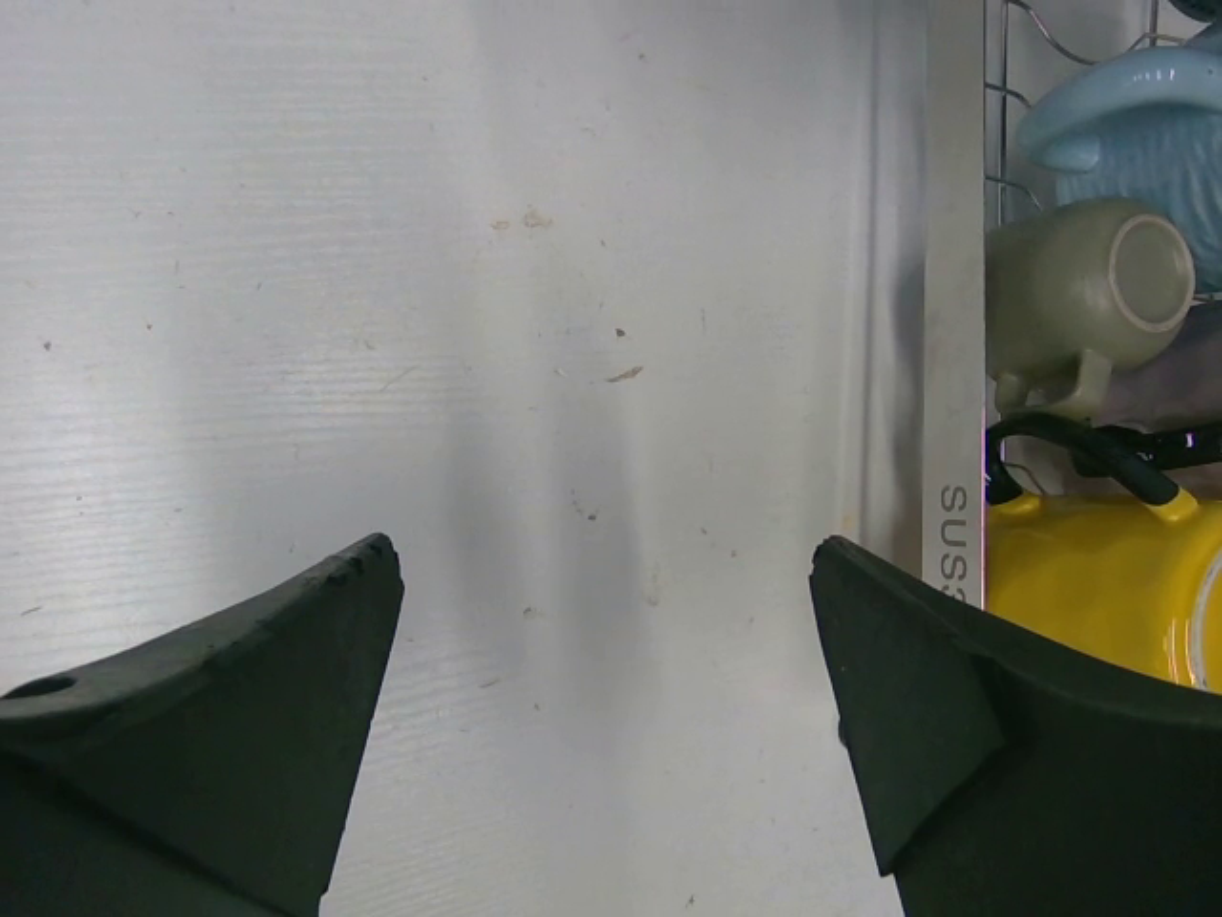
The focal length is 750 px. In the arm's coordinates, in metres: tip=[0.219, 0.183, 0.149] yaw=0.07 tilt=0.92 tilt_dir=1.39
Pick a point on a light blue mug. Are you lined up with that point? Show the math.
Light blue mug: at (1131, 128)
Spot straight below the gripper: (501, 512)
Offset right in the picture ≈ 0.213 m
Offset up in the picture ≈ 0.138 m
Picture right, in the arm's axes = (cos(yaw), sin(yaw)) = (cos(0.07), sin(0.07)) = (0.998, 0.070)
Picture up, in the arm's axes = (-sin(yaw), cos(yaw)) = (-0.070, 0.998)
Move = offset right × picture right + offset up × picture up = 0.213 × (0.998, 0.070) + 0.138 × (-0.070, 0.998) = (0.203, 0.153) m
Target = tip + move = (0.219, 0.183) + (0.203, 0.153) = (0.422, 0.336) m
Length of the move = √(0.203² + 0.153²) = 0.254 m
Lined up (within 0.02 m)? 0.254 ≥ 0.02, so no
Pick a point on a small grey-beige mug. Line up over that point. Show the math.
Small grey-beige mug: at (1089, 281)
Spot straight below the gripper: (501, 512)
Offset right in the picture ≈ 0.179 m
Offset up in the picture ≈ 0.078 m
Picture right, in the arm's axes = (cos(yaw), sin(yaw)) = (cos(0.07), sin(0.07)) = (0.998, 0.070)
Picture up, in the arm's axes = (-sin(yaw), cos(yaw)) = (-0.070, 0.998)
Move = offset right × picture right + offset up × picture up = 0.179 × (0.998, 0.070) + 0.078 × (-0.070, 0.998) = (0.173, 0.090) m
Target = tip + move = (0.219, 0.183) + (0.173, 0.090) = (0.392, 0.273) m
Length of the move = √(0.173² + 0.090²) = 0.195 m
Lined up already (within 0.02 m)? 0.195 ≥ 0.02, so no
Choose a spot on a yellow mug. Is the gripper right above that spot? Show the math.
Yellow mug: at (1114, 577)
Spot straight below the gripper: (501, 512)
Offset right in the picture ≈ 0.163 m
Offset up in the picture ≈ -0.016 m
Picture right, in the arm's axes = (cos(yaw), sin(yaw)) = (cos(0.07), sin(0.07)) = (0.998, 0.070)
Picture up, in the arm's axes = (-sin(yaw), cos(yaw)) = (-0.070, 0.998)
Move = offset right × picture right + offset up × picture up = 0.163 × (0.998, 0.070) + (-0.016) × (-0.070, 0.998) = (0.164, -0.005) m
Target = tip + move = (0.219, 0.183) + (0.164, -0.005) = (0.383, 0.178) m
Length of the move = √(0.164² + (-0.005)²) = 0.164 m
Lined up (within 0.02 m)? 0.164 ≥ 0.02, so no
